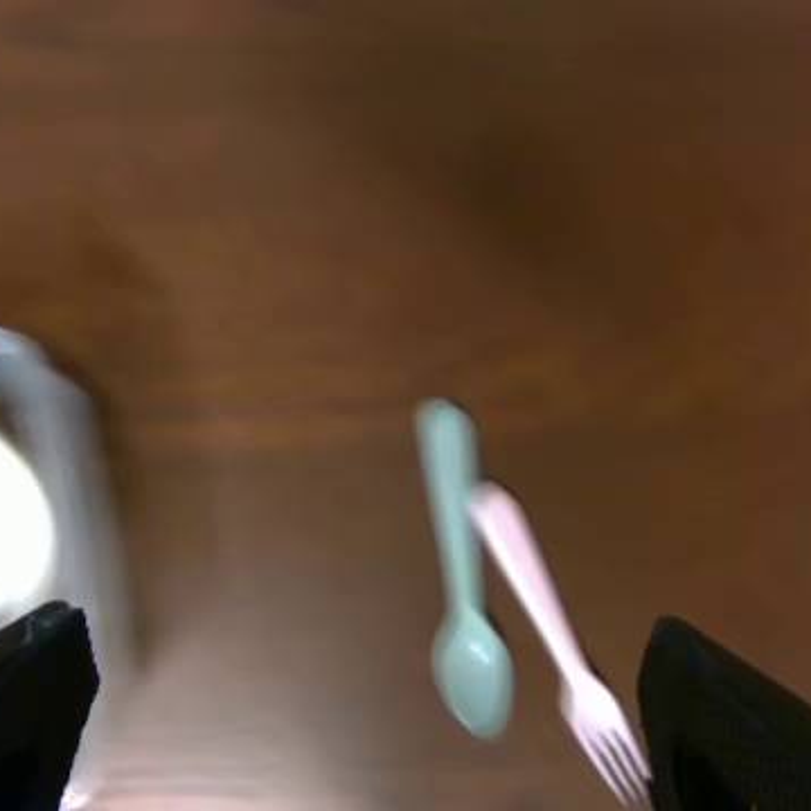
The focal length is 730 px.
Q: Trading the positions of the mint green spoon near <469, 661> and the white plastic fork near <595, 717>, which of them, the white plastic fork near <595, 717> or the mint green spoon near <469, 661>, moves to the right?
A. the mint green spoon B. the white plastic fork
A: A
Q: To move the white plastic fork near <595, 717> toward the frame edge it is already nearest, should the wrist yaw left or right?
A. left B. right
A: A
